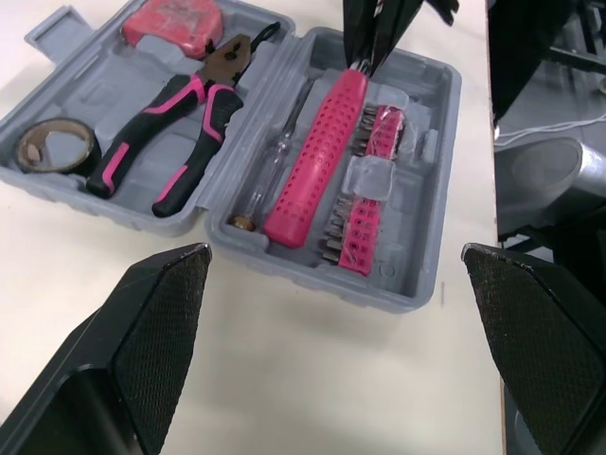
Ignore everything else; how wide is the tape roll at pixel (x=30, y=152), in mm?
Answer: Best guess: 44 millimeters.
